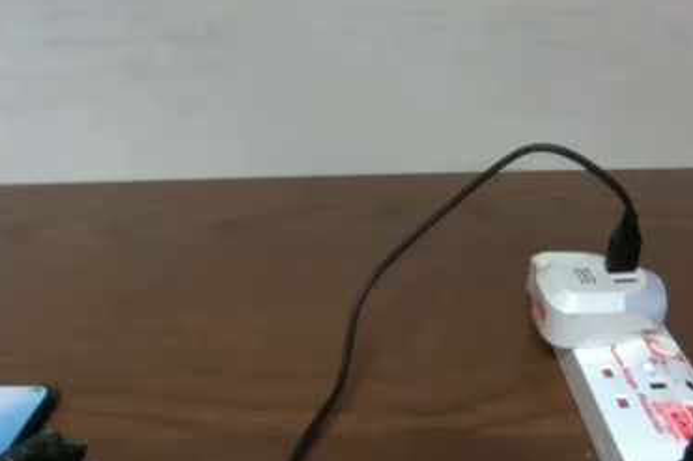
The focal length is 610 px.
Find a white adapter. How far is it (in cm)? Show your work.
Position in the image: (639, 391)
Edge pixels: (580, 412), (687, 363)
Apparent span = √((687 - 580)² + (412 - 363)²) = 118 px
Physical span ≈ 6.3 cm
Distance from the camera = focal length × physical span / apparent span = 610 × 6.3 / 118 = 32.6 cm
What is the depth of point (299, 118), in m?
0.591
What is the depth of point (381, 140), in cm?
60.3
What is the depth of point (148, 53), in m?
0.562
